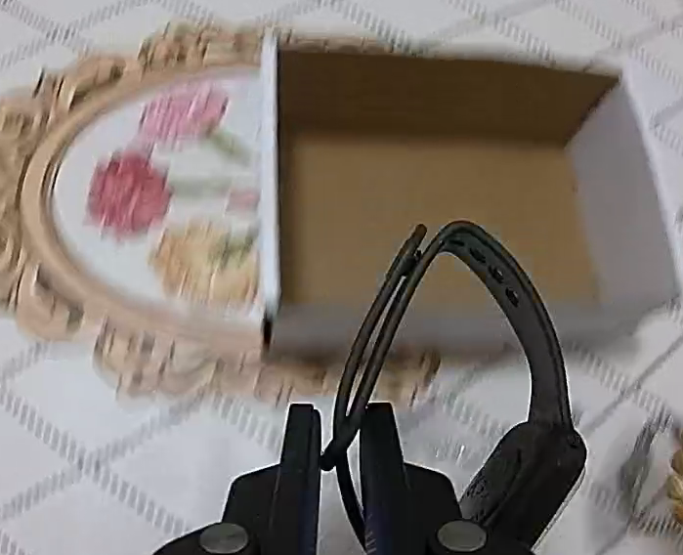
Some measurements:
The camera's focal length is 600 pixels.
Q: Let me know the depth of the spot at pixel [490, 175]. Answer in millimetres. Number only.
A: 315
Q: Tell me the distance from the viewpoint to the tabletop at [37, 480]. Answer in millimetres. Number only.
A: 237
Q: Report the depth value at the spot at pixel [152, 38]. Answer in millimetres. Number only.
A: 319
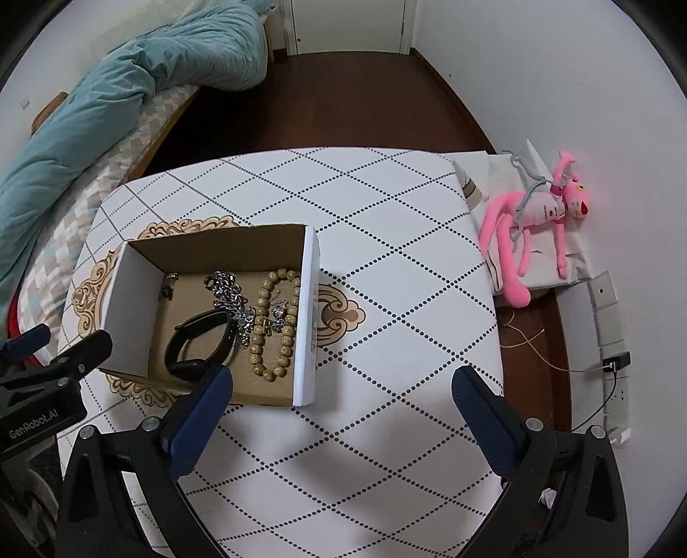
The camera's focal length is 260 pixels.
Q: Let me know the depth of the small earring at [168, 288]. Answer in millimetres. Number only.
A: 233
Q: Tell me the distance from the viewpoint to the pink plush toy at [538, 210]. Answer in millimetres. Number only.
A: 502
Q: Report the depth value at the white patterned table at [387, 266]. Answer in millimetres. Number only.
A: 247
